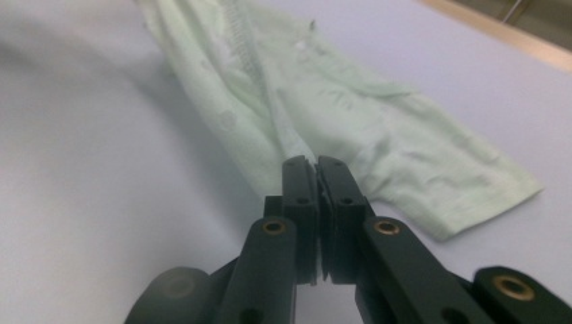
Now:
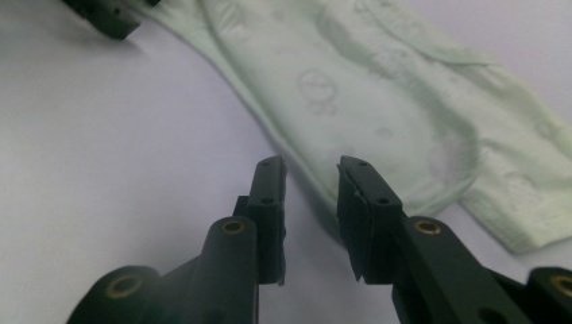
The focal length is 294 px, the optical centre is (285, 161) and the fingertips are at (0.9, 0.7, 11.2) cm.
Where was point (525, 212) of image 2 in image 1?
[444, 207]
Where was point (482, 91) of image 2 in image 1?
[407, 115]
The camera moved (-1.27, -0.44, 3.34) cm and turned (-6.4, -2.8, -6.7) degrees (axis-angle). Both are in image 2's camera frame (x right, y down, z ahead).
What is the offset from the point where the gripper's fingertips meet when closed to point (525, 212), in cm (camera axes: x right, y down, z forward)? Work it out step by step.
Match in image 1: (444, 207)
Lens distortion: small
With the camera's turn undone = (444, 207) rotated by (6.4, 2.8, 6.7) degrees = (456, 194)
Parallax in x = 456 − 525 = -69 px
Pixels from centre = 456 − 285 = 171 px
Depth = (focal length × move right − pixels from centre × move ahead) ÷ parallax = (294 × (-1.27) − 171 × 3.34) ÷ (-69) = (-373.38 − 571.14) ÷ (-69) = -944.52 ÷ (-69) = 13.7 cm
Right of the camera = (x − centre x) × depth ÷ focal length = (525 − 285) × 13.7 ÷ 294 = 11.2 cm
Down from the camera = (y − centre y) × depth ÷ focal length = (212 − 161) × 13.7 ÷ 294 = 2.4 cm
From the fingertips = (right, down, depth) − fingertips = (11.2, 2.4, 13.7) − (0.9, 0.7, 11.2) = (10.3, 1.7, 2.5) cm
If I closed now, would that point be between the fingertips? no
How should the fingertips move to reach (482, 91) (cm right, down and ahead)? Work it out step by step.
Match in image 1: (407, 115)
Lens distortion: small
With the camera's turn undone = (407, 115) rotated by (6.4, 2.8, 6.7) degrees = (434, 95)
Parallax in x = 434 − 482 = -48 px
Pixels from centre = 434 − 285 = 149 px
Depth = (focal length × move right − pixels from centre × move ahead) ÷ parallax = (294 × (-1.27) − 149 × 3.34) ÷ (-48) = (-373.38 − 497.66) ÷ (-48) = -871.04 ÷ (-48) = 18.1 cm
Right of the camera = (x − centre x) × depth ÷ focal length = (482 − 285) × 18.1 ÷ 294 = 12.1 cm
Down from the camera = (y − centre y) × depth ÷ focal length = (91 − 161) × 18.1 ÷ 294 = -4.3 cm
From the fingertips = (right, down, depth) − fingertips = (12.1, -4.3, 18.1) − (0.9, 0.7, 11.2) = (11.2, -5.0, 6.9) cm
If I closed now, would that point be between the fingertips? no
